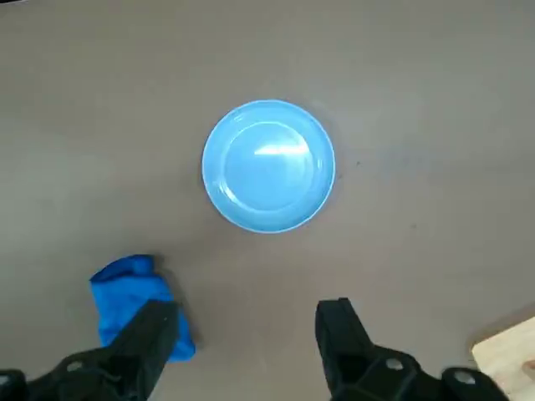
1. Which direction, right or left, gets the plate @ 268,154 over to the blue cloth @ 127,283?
left
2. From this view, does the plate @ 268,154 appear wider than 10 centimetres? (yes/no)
yes
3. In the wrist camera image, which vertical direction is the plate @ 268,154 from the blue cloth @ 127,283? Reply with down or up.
up
